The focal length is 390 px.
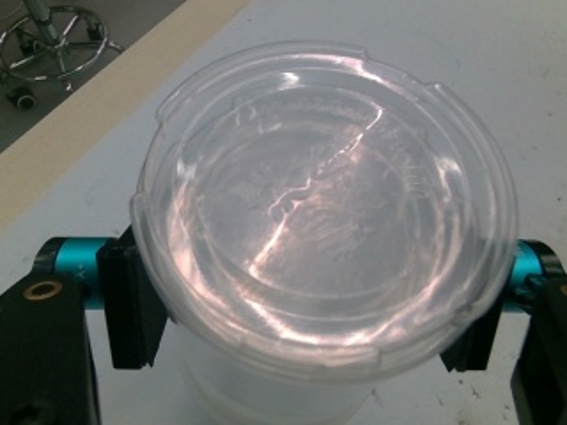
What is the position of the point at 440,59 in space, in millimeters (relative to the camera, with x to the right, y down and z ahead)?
(138, -136, 351)

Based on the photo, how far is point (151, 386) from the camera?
0.205 meters

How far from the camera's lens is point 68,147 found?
302mm

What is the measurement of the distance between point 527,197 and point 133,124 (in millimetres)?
294

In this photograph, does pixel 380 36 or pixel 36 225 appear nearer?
pixel 36 225

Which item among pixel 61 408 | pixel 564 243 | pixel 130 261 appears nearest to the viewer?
pixel 61 408

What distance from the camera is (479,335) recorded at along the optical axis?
0.087 m

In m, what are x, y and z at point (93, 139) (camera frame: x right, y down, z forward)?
(-0.159, -0.061, 0.307)

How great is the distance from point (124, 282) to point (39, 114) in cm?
126.6

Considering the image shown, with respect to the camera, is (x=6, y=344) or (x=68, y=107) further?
(x=68, y=107)

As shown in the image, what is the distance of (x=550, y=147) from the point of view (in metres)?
0.310

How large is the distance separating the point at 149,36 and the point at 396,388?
37.0cm

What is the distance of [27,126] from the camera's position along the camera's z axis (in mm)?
1067

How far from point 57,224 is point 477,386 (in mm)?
274

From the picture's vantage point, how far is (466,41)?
1.200 ft

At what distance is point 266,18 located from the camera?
362 mm

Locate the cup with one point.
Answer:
(319, 239)

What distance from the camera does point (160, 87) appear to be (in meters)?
0.312
